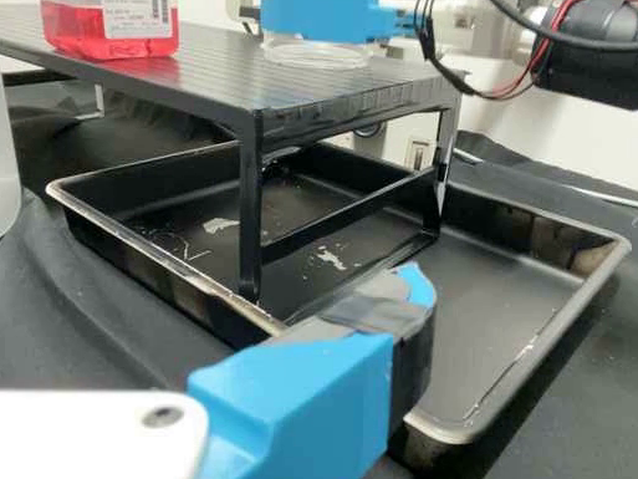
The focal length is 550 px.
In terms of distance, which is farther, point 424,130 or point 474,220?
point 424,130

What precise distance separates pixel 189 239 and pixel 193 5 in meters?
0.691

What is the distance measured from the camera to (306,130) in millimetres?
311

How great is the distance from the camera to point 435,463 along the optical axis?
26.6cm

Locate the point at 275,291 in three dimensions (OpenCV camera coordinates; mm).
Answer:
(-34, 40, 431)

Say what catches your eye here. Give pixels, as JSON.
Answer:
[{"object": "dish", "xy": [310, 51]}]

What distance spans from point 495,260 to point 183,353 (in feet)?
0.939

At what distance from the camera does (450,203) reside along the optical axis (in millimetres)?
534

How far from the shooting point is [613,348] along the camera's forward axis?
0.391 m

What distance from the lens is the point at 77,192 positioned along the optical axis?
478 mm

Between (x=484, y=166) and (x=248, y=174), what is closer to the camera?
(x=248, y=174)

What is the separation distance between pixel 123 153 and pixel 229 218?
23.3 centimetres

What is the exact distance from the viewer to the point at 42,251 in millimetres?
402

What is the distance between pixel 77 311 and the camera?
13.91 inches

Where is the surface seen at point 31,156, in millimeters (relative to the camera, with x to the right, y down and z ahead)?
(-336, -98, 663)

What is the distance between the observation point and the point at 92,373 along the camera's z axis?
1.073 feet

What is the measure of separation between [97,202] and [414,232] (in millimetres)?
292

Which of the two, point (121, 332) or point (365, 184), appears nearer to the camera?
point (121, 332)
